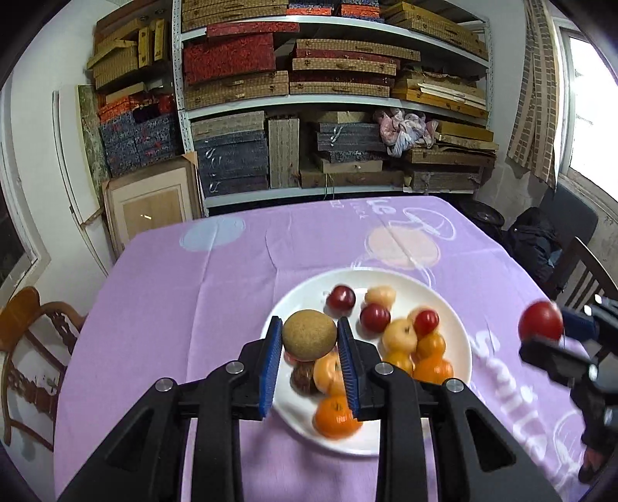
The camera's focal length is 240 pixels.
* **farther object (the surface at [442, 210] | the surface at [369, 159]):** surface at [369, 159]
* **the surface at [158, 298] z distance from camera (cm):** 36
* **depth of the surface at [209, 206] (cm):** 126
